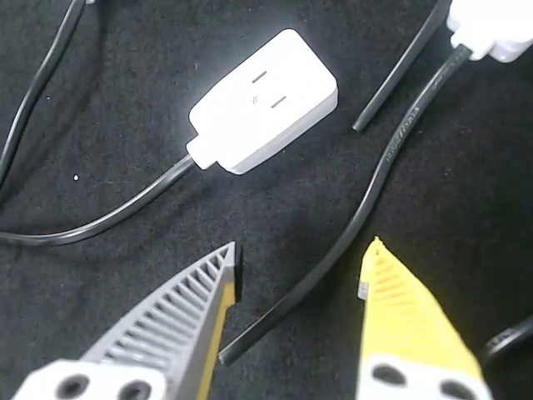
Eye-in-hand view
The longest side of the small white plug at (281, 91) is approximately 0.056 meters.
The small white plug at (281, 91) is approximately 0.032 meters in width.
